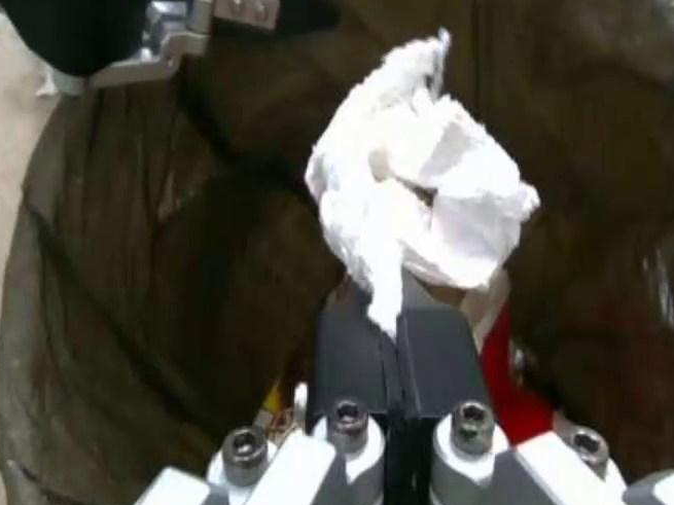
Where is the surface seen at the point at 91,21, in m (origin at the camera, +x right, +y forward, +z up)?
(-0.074, 0.153, 0.052)

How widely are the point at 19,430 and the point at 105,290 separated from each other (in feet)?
0.19

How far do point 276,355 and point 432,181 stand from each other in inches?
8.66

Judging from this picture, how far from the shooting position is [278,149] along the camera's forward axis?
0.29m

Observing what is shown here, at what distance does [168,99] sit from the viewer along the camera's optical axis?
233mm

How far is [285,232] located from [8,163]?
29.00 inches

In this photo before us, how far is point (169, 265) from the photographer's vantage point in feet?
0.86

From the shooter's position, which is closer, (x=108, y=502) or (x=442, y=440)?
(x=442, y=440)

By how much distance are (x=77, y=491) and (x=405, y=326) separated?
6.28 inches

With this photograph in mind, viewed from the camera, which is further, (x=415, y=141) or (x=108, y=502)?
(x=108, y=502)

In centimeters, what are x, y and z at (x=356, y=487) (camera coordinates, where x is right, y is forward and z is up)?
(0.3, 8.8, -3.2)

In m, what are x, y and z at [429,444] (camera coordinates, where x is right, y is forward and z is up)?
(0.018, 0.097, -0.029)

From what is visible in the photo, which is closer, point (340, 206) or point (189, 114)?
point (340, 206)

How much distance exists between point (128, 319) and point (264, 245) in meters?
0.10

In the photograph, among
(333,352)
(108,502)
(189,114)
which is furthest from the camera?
(189,114)

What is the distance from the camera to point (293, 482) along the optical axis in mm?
75

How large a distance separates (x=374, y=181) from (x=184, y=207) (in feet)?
0.52

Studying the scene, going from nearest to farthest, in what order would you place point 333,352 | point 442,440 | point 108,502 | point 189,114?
point 442,440 < point 333,352 < point 108,502 < point 189,114

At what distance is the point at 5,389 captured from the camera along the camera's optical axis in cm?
19.1

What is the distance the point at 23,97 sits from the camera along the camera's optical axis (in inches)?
36.88

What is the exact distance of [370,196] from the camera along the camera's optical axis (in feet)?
0.42

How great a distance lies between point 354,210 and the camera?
0.13 meters

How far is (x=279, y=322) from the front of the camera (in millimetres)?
333
